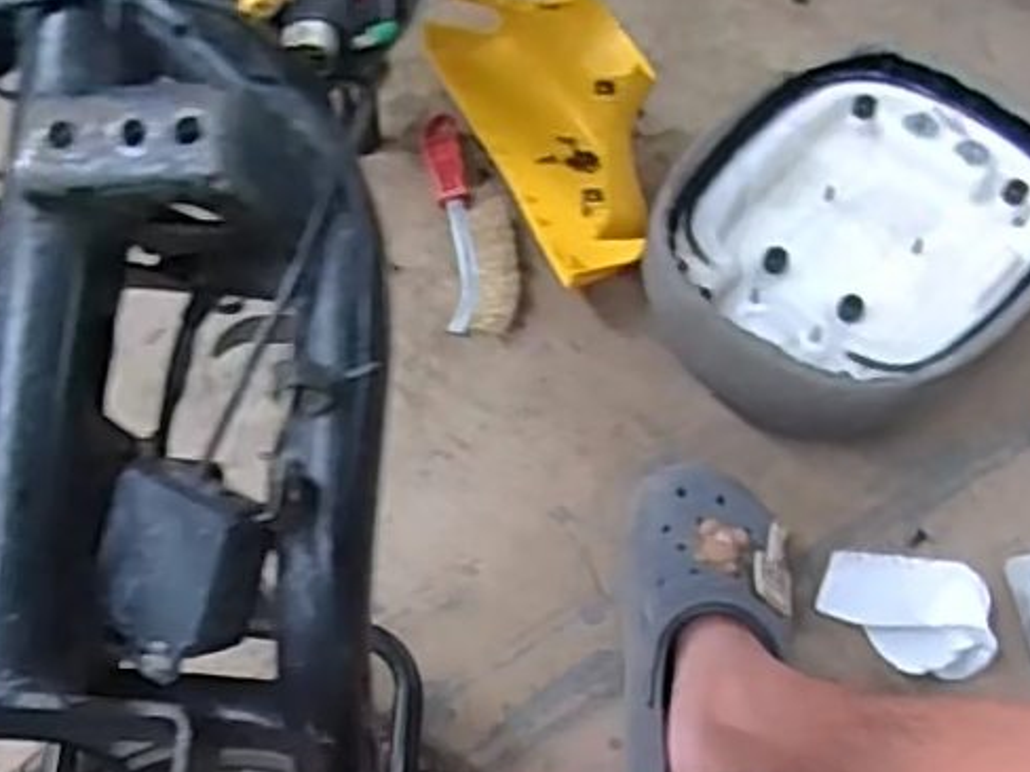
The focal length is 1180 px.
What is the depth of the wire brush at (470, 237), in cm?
100.3
